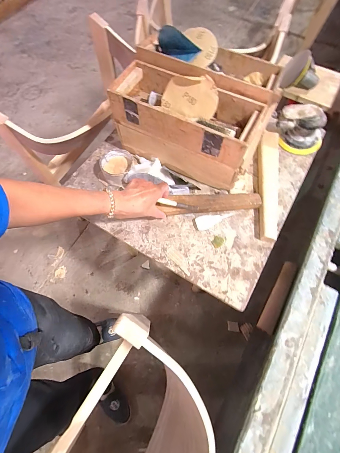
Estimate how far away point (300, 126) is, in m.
0.562
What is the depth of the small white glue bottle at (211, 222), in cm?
55.2
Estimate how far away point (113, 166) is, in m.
0.573
